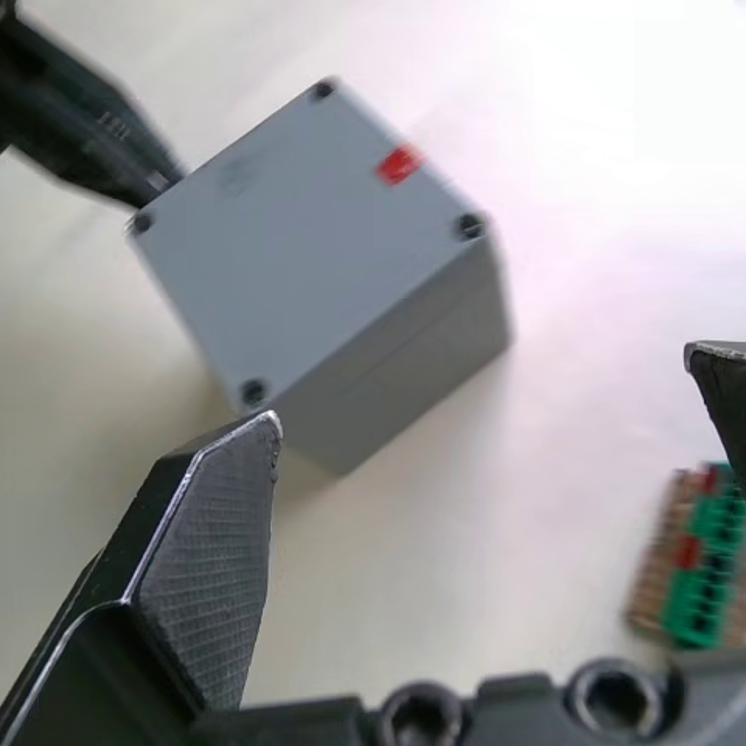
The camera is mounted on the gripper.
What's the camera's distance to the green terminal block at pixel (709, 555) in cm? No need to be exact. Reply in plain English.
The green terminal block at pixel (709, 555) is at a depth of 15 centimeters.

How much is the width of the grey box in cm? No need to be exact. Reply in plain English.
The grey box measures 7 centimeters across.

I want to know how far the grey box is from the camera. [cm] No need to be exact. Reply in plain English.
The grey box sits 14 centimeters from the camera.

